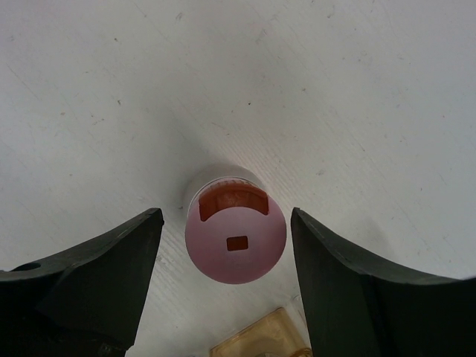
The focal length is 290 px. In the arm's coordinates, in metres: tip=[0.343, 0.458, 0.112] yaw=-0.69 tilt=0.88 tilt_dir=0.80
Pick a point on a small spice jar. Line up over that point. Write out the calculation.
Small spice jar: pixel (235, 238)
Where the gripper would land: (225, 215)
Offset right in the image ≈ 0.003 m
Offset up in the image ≈ -0.008 m
Image right, in the arm's axes = (cos(yaw), sin(yaw)) = (cos(-0.69), sin(-0.69)) = (0.771, -0.637)
Image up, in the arm's axes = (-sin(yaw), cos(yaw)) = (0.637, 0.771)
Move = offset right · image right + offset up · image up = 0.003 · (0.771, -0.637) + (-0.008) · (0.637, 0.771) = (-0.003, -0.008) m
Goal = tip + move = (0.343, 0.458) + (-0.003, -0.008) = (0.340, 0.450) m
Length of the move = √((-0.003)² + (-0.008)²) = 0.009 m
Already lined up (within 0.02 m)? 0.009 < 0.02, so yes
